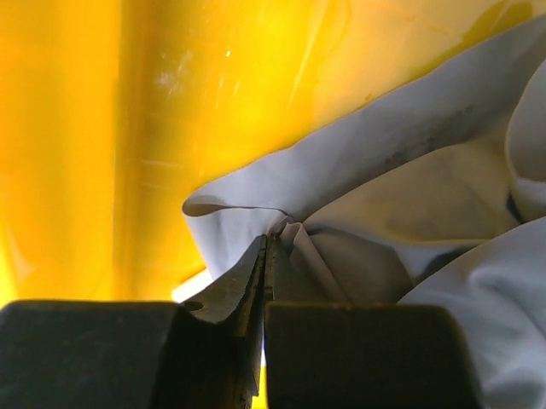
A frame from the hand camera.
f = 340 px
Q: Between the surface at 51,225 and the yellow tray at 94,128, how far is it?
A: About 42 mm.
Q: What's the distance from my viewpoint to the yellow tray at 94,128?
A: About 111 mm.
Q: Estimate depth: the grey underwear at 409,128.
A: About 122 mm.
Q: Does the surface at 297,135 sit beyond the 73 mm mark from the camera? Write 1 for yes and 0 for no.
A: 1
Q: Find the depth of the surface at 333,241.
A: About 127 mm.
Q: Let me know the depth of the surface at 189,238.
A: About 153 mm.
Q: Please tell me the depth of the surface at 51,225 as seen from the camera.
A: About 122 mm.
